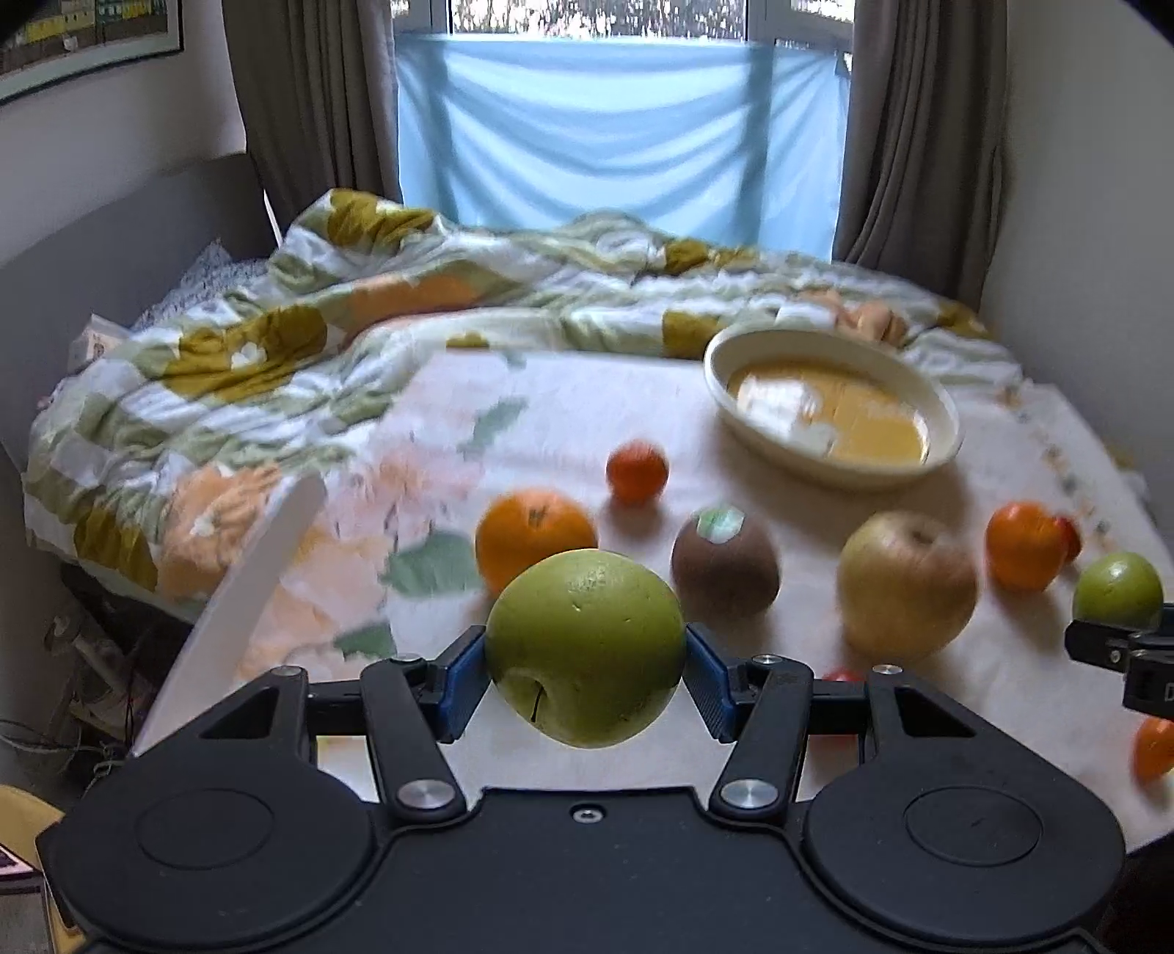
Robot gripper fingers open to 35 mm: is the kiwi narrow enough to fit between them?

nope

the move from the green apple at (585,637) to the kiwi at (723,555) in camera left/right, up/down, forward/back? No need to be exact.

right: 61 mm, up: 8 mm, forward: 118 mm

